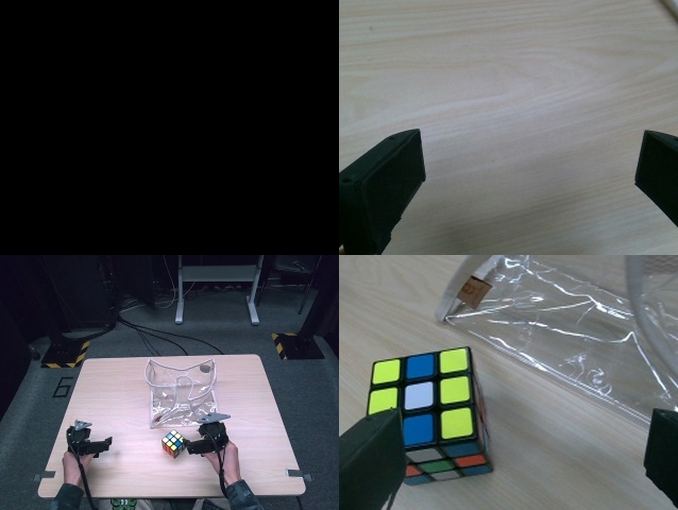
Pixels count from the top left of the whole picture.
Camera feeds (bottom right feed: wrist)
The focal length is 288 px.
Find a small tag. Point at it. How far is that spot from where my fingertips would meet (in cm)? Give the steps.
Where the fingertips would meet: at (522, 418), depth ≈ 11.2 cm
Small tag: at (474, 290), depth ≈ 22.2 cm
Ahead = object depth − fingertip depth = 22.2 − 11.2 = 11.0 cm
Right of the fingertips ≈ -2.8 cm
Down from the fingertips ≈ -9.3 cm
Straight-line distance = √(ahead² + right² + down²) = √(11.0² + (-2.8)² + (-9.3)²) = 14.7 cm
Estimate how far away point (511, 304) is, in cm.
25.0
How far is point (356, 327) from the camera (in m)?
0.26
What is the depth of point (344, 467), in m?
0.06
